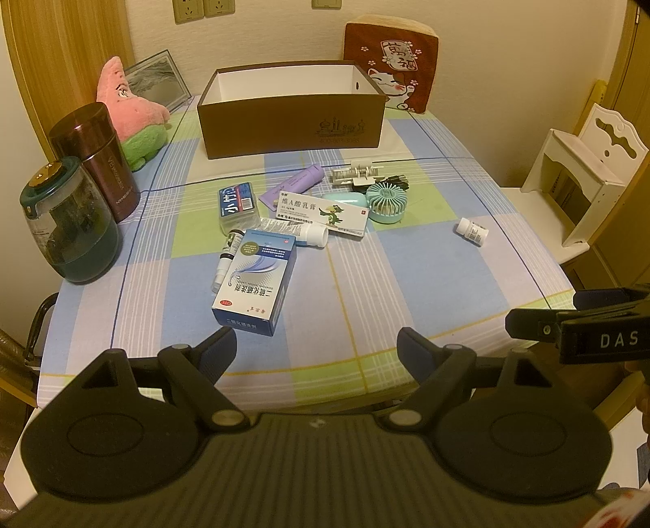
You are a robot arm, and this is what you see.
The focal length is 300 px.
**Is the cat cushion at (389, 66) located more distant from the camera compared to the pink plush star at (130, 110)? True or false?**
True

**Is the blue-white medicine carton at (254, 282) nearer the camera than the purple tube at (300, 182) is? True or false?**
True

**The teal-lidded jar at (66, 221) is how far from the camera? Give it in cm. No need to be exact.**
28 cm

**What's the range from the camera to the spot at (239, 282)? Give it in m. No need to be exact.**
0.32 m

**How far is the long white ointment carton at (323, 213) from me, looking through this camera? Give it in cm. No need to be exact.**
41 cm

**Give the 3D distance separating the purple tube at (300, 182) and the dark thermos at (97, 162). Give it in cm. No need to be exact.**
33 cm

